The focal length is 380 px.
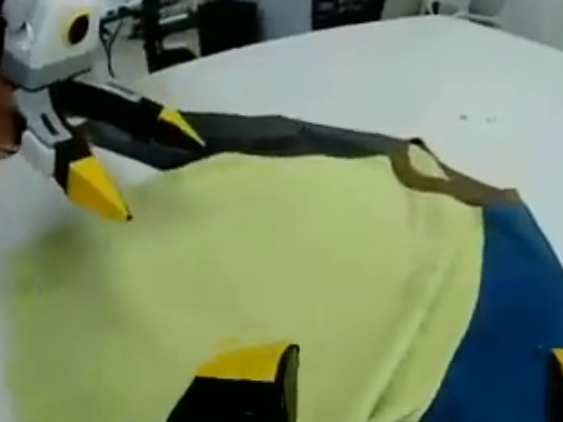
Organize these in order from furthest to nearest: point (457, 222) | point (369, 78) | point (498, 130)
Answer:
point (369, 78)
point (498, 130)
point (457, 222)

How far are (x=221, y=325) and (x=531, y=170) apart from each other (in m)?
0.330

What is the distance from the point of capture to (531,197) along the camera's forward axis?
0.299 meters

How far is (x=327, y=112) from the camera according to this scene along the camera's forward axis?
0.459 metres

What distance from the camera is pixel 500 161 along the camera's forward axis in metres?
0.350

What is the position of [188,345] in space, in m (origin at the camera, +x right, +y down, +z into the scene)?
(-0.063, 0.084, 0.230)

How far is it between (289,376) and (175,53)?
3569mm

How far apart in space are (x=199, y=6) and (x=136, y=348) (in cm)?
280.5

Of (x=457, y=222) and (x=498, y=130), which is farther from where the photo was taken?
(x=498, y=130)

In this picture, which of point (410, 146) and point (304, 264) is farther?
point (410, 146)

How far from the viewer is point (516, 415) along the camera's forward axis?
0.514 ft

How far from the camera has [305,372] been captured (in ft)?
0.681

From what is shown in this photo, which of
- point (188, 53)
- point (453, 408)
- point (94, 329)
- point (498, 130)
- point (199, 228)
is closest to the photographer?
point (453, 408)

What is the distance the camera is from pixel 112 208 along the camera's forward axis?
0.215 m

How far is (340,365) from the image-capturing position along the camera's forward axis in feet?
0.682

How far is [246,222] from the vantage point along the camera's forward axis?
0.312 metres

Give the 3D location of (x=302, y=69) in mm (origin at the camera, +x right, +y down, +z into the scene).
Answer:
(26, -228, 595)

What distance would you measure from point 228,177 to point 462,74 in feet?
1.444

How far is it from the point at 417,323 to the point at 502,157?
23.9 centimetres

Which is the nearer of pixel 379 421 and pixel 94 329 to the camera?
pixel 379 421

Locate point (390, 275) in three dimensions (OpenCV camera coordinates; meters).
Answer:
(0.073, 0.045, 0.253)

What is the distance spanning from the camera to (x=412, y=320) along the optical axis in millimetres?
222

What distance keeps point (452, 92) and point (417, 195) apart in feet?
0.895
